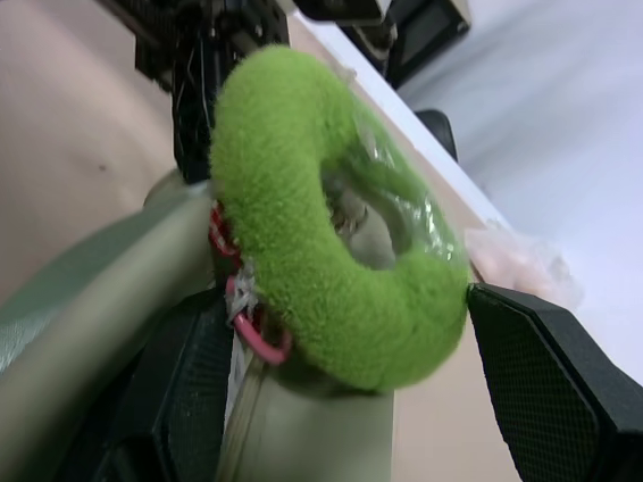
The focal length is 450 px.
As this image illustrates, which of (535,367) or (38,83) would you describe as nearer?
(535,367)

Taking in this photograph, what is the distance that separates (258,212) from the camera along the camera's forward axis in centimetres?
8.3

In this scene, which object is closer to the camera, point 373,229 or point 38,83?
point 373,229

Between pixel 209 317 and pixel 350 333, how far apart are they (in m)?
0.027

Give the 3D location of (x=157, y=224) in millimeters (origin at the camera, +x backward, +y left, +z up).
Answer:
(-88, 33, 3)

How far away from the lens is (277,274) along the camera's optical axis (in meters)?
0.083

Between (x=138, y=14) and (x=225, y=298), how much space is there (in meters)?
0.120

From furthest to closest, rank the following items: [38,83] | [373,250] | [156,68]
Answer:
[38,83] → [156,68] → [373,250]

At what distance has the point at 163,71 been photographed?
0.170 meters

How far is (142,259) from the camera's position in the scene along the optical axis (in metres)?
0.080

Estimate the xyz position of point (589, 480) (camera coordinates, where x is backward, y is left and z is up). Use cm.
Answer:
(-6.0, -3.6, -3.3)

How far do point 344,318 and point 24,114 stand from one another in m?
0.246

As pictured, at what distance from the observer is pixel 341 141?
0.340ft

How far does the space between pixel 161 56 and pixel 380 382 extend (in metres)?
0.141

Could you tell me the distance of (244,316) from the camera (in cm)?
8.6

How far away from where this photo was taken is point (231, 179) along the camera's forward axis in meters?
0.085

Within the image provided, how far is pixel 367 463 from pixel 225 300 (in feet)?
0.160

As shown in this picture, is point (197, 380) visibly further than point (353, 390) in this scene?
No

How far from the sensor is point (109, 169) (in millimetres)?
266

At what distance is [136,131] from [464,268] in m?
0.258

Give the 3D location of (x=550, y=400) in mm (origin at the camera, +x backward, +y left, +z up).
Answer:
(-68, -35, -24)

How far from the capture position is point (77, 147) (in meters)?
0.257

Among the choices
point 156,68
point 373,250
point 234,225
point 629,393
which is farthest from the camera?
point 156,68
